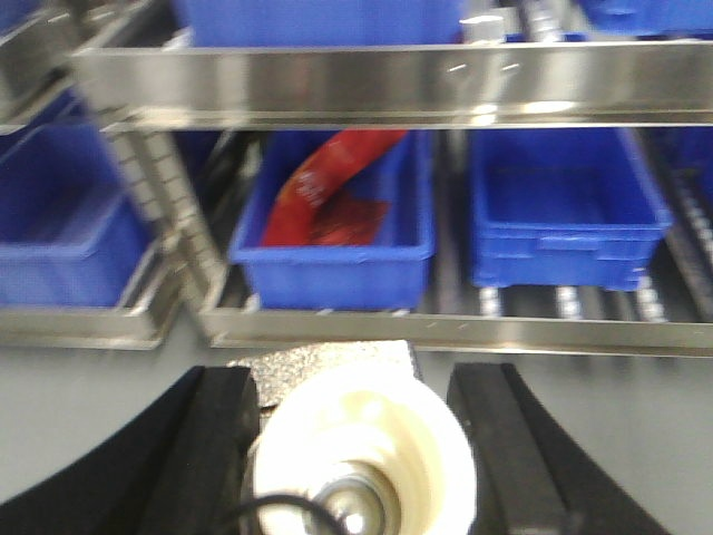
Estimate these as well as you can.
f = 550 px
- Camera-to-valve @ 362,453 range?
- In this image, the depth of the valve @ 362,453 is roughly 87 mm.
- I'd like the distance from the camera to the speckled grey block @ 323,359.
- The scene depth at the speckled grey block @ 323,359 is 117 mm.
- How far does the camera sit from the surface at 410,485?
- Judging by eye, the surface at 410,485 is 102 mm from the camera.
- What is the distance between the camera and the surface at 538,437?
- The surface at 538,437 appears at a camera distance of 89 mm.
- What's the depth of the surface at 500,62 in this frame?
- From where the picture was taken, the surface at 500,62 is about 660 mm away.
